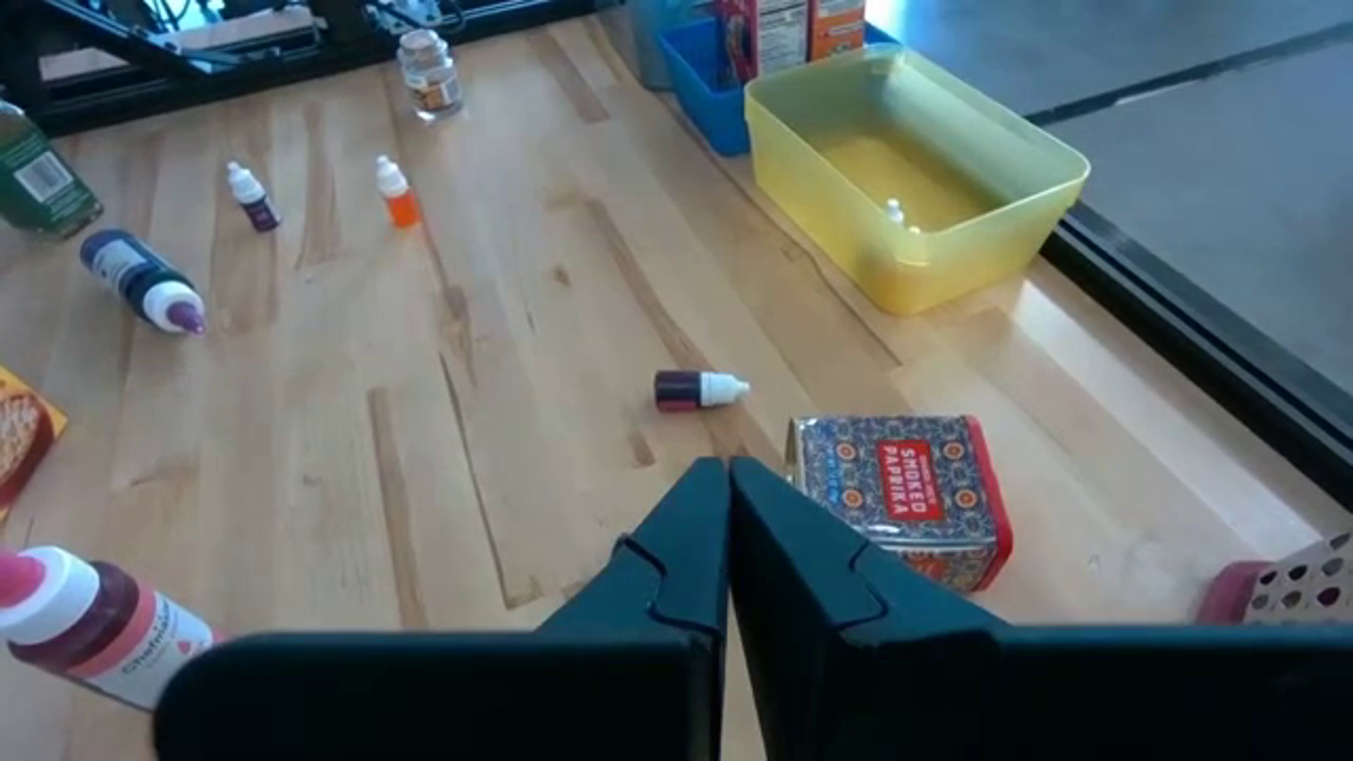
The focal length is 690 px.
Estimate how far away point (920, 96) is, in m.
0.469
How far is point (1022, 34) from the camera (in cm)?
227.8
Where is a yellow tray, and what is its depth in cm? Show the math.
Position in the image: (929, 180)
Edge pixels: (746, 88), (1030, 260)
Span in pixels = √((1030 - 746)² + (260 - 88)²) = 332 px
Actual span ≈ 20.9 cm
Distance = focal length · actual span / span in pixels = 690 · 20.9 / 332 = 43.4 cm
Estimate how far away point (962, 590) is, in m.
0.281
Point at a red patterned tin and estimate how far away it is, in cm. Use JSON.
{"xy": [899, 491], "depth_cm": 27.5}
